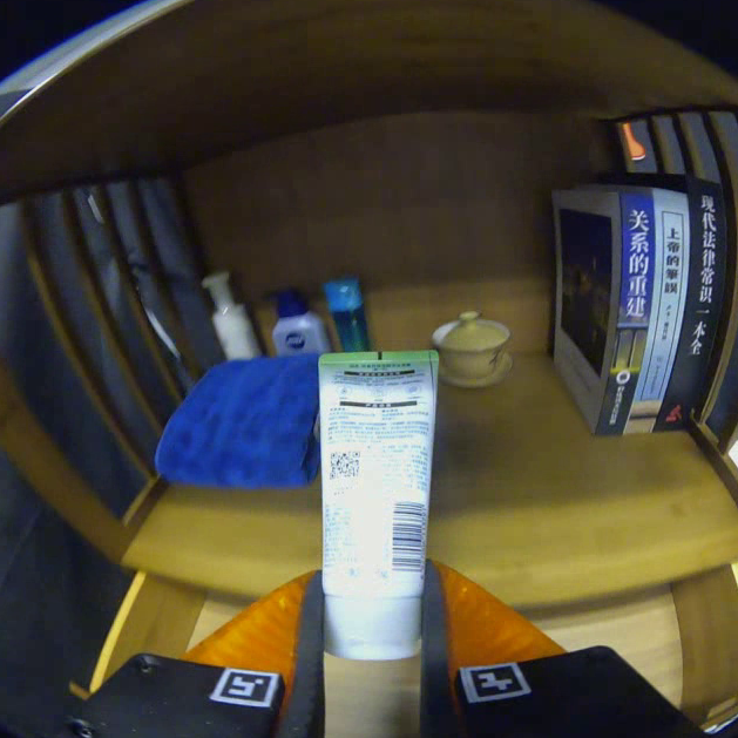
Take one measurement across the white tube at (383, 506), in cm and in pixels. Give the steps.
Physical size ≈ 3.4 cm
Opposite edges: (322, 506), (428, 506)
Size in the image = 428 - 322 = 106 px
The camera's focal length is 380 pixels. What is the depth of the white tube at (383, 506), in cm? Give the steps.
Depth = focal length · physical size / size in the image = 380 · 3.4 / 106 = 12.2 cm
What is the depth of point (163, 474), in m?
0.35
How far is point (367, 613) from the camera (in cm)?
11.1
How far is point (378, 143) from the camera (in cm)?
31.6
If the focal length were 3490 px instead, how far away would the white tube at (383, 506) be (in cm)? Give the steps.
Depth = focal length · physical size / size in the image = 3490 · 3.4 / 106 = 111.9 cm
